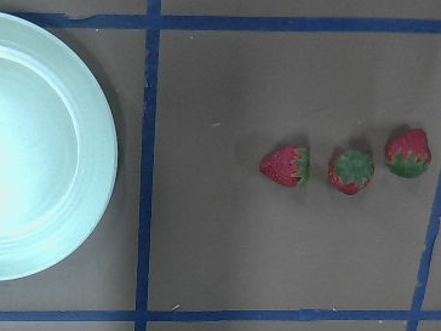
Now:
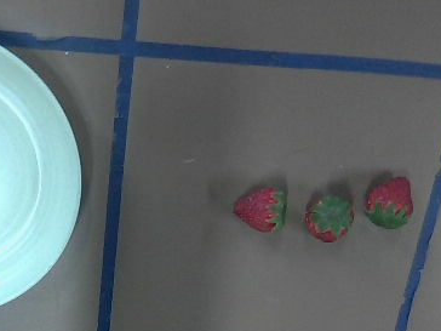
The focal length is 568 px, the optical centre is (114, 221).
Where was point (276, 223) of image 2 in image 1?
[301, 178]
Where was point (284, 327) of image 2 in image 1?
[312, 279]
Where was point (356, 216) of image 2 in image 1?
[377, 168]
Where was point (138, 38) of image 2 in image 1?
[162, 12]
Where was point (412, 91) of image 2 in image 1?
[424, 46]
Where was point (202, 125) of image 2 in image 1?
[227, 90]
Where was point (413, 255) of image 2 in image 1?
[432, 203]
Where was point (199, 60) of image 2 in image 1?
[220, 28]
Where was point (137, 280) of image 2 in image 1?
[171, 241]
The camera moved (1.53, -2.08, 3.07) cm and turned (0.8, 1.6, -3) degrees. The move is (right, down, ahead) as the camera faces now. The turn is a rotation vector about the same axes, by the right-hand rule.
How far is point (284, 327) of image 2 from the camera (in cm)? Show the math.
Match in image 1: (312, 279)
Lens distortion: small
With the camera's turn undone = (312, 279) rotated by (-0.8, -1.6, 3) degrees = (291, 296)
Parallax in y = 296 − 327 = -31 px
Pixels from centre = 296 − 221 = 75 px
Depth = (focal length × move down − pixels from centre × move ahead) ÷ parallax = (568 × (-2.08) − 75 × 3.07) ÷ (-31) = (-1181.44 − 230.25) ÷ (-31) = -1411.69 ÷ (-31) = 45.5 cm
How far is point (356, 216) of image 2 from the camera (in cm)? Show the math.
Match in image 1: (377, 168)
Lens distortion: small
With the camera's turn undone = (377, 168) rotated by (-0.8, -1.6, 3) degrees = (360, 190)
Parallax in y = 190 − 216 = -26 px
Pixels from centre = 190 − 221 = -31 px
Depth = (focal length × move down − pixels from centre × move ahead) ÷ parallax = (568 × (-2.08) − (-31) × 3.07) ÷ (-26) = (-1181.44 − (-95.17)) ÷ (-26) = -1086.27 ÷ (-26) = 41.8 cm
